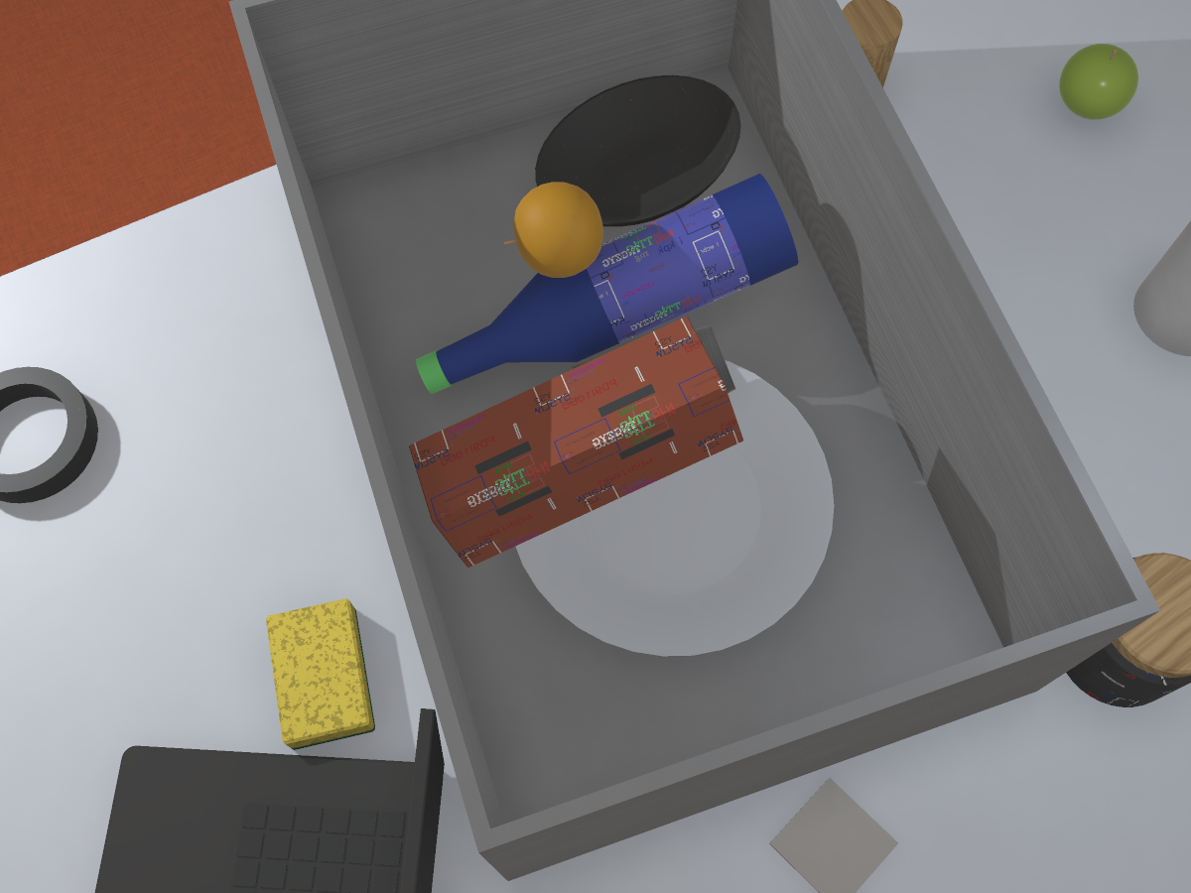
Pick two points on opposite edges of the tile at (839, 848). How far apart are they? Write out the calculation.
Real span: about 6.2 cm
Endpoints: (799, 810), (868, 876)
Span in the image = sqrt((868 - 799)^2 + (876 - 810)^2) = 95 px
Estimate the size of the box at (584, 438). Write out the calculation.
Real span: about 21.0 cm
Endpoints: (429, 510), (720, 376)
Span in the image = sqrt((720 - 429)^2 + (510 - 376)^2) = 320 px
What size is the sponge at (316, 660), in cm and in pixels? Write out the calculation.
Real span: about 9.7 cm
Endpoints: (308, 607), (330, 741)
Span in the image = sqrt((330 - 308)^2 + (741 - 607)^2) = 136 px
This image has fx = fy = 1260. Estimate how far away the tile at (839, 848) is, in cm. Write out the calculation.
Distance from the camera = focal length * real span / span in the image = 1260 * 6.2 / 95 = 82.2 cm
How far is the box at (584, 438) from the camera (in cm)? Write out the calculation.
Distance from the camera = focal length * real span / span in the image = 1260 * 21.0 / 320 = 82.7 cm
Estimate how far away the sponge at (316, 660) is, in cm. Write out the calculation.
Distance from the camera = focal length * real span / span in the image = 1260 * 9.7 / 136 = 89.9 cm
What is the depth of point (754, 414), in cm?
97.8
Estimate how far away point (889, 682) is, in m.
0.912
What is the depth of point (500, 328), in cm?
97.0
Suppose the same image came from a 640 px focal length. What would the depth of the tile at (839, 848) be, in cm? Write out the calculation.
Distance from the camera = focal length * real span / span in the image = 640 * 6.2 / 95 = 41.8 cm
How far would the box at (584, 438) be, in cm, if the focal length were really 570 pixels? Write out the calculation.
Distance from the camera = focal length * real span / span in the image = 570 * 21.0 / 320 = 37.4 cm
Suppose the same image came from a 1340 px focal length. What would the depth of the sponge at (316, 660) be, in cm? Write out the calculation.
Distance from the camera = focal length * real span / span in the image = 1340 * 9.7 / 136 = 95.6 cm
